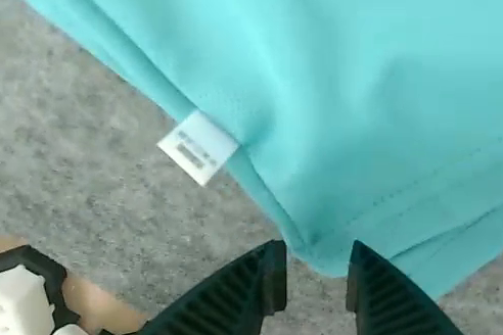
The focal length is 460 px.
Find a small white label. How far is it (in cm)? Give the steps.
Location: (197, 148)
Opposite edges: (177, 125), (221, 165)
Apparent span = √((221 - 177)² + (165 - 125)²) = 59 px
True span ≈ 1.7 cm
Distance = focal length × true span / apparent span = 460 × 1.7 / 59 = 13.3 cm
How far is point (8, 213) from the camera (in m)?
0.157
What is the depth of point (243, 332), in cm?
9.8
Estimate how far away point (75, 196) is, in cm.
15.0
